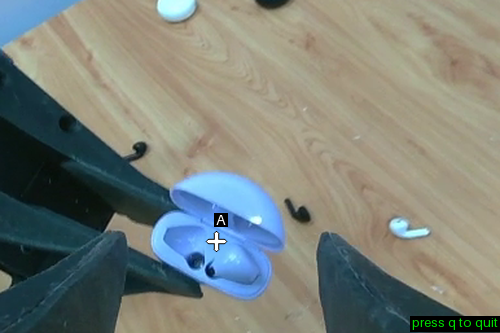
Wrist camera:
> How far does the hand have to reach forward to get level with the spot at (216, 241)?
About 25 millimetres, forward only.
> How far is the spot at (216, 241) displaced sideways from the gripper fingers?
Something like 3 millimetres left.
